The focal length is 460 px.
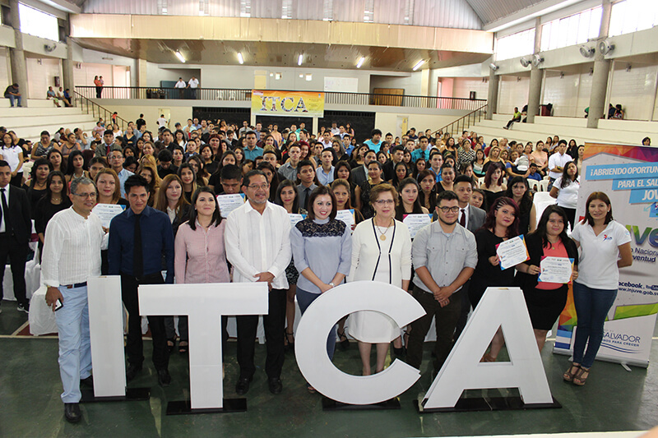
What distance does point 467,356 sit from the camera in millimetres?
3586

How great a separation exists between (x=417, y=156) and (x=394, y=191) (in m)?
7.12

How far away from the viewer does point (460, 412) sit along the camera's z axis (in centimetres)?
367

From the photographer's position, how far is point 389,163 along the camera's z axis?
307 inches

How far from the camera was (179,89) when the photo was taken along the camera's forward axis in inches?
982

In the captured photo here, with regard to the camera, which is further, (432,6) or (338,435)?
(432,6)

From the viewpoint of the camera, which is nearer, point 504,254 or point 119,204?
point 504,254

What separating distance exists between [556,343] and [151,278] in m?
4.03

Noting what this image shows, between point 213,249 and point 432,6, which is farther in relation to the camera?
point 432,6

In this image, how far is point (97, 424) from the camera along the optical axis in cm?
335

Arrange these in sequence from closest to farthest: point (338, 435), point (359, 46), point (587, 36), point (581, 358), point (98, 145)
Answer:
point (338, 435) < point (581, 358) < point (98, 145) < point (587, 36) < point (359, 46)

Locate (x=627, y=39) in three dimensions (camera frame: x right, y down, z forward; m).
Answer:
(10.22, -6.16, 15.56)

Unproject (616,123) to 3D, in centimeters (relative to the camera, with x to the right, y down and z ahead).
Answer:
(1022, -339, 1617)

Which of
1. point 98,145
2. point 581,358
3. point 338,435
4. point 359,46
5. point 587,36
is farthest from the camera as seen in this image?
point 359,46

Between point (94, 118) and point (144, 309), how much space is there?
77.8ft

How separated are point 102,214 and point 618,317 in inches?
203

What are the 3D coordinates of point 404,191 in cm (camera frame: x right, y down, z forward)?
(77, -28, 466)

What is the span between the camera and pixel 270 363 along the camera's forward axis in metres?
3.87

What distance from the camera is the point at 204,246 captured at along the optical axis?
3824 mm

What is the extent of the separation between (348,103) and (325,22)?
4.67 metres

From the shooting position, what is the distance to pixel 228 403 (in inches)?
143

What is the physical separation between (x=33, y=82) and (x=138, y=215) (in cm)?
2447

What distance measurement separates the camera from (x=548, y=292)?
3975 mm
